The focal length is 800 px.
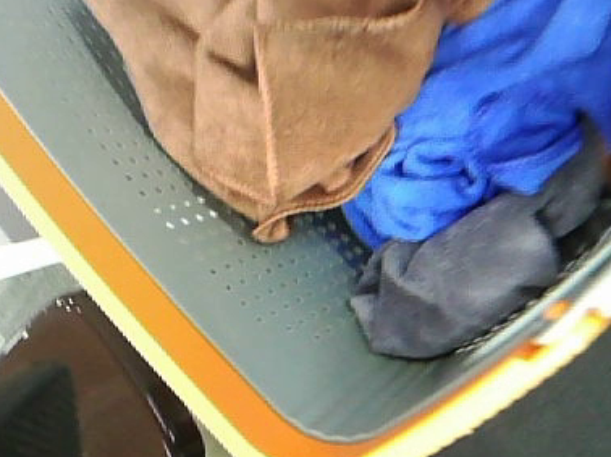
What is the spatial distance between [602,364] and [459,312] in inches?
5.21

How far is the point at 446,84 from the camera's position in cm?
31.6

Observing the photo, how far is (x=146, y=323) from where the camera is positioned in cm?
29.6

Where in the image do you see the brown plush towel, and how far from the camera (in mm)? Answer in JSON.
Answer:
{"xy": [290, 37], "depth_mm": 310}

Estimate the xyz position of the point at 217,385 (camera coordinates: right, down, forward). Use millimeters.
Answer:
(-32, 57, 296)

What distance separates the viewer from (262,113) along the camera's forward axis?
333 millimetres

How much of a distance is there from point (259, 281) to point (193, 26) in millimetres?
129

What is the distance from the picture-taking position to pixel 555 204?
309 mm

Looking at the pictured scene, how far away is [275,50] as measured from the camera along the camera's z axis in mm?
313

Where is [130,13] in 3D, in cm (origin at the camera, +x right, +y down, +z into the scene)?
(-8.5, -10.5, 39.5)

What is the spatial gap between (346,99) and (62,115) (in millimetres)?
122

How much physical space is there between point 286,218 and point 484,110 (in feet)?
0.406

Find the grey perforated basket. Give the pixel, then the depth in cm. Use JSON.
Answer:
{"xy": [176, 327], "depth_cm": 30.4}

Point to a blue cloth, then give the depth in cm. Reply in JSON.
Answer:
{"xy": [530, 70], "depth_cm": 29.9}

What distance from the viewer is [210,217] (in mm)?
367

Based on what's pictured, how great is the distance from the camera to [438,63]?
322 mm

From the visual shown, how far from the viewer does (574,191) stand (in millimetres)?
308

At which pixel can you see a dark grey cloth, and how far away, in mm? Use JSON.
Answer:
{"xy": [466, 278], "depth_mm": 324}
